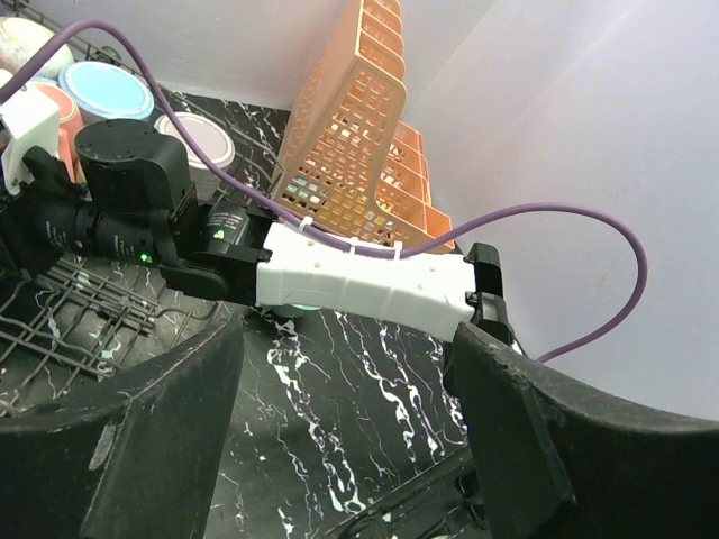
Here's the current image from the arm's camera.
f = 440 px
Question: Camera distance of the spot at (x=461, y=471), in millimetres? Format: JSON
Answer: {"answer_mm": 612}

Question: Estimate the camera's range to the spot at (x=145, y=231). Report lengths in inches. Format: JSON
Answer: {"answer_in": 13.7}

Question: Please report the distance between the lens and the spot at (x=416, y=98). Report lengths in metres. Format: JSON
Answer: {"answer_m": 1.071}

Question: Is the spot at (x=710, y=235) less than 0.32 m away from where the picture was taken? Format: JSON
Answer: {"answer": false}

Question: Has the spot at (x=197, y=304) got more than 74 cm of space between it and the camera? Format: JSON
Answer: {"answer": false}

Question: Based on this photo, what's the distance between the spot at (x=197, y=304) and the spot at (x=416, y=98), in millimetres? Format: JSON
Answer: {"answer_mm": 789}

